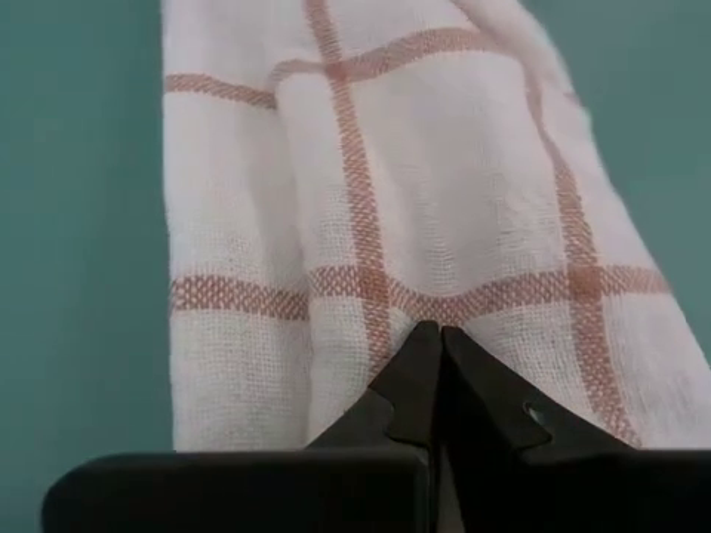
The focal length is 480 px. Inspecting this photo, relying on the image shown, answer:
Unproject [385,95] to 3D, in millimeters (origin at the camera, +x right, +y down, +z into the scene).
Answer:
(8, -45, 125)

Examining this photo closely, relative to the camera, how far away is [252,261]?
0.115 meters

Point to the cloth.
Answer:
[405,222]

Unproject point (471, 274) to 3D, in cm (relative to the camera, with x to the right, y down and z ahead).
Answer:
(2.7, 0.2, 10.8)

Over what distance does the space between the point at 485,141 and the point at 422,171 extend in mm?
17

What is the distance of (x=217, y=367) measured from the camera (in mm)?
106

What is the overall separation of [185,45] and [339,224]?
6.7 centimetres

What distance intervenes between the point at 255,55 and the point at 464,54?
0.184 feet

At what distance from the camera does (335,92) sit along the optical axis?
126mm

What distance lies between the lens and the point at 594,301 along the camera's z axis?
0.099m

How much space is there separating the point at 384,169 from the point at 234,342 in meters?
0.055

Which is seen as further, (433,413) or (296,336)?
(296,336)

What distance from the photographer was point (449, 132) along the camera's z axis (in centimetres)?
11.7

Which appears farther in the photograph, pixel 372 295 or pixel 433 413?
pixel 372 295

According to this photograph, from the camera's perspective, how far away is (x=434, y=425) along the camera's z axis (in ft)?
0.230

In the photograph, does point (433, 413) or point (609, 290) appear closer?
point (433, 413)

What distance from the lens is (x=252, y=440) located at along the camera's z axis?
0.341 ft

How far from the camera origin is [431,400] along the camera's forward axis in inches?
2.83
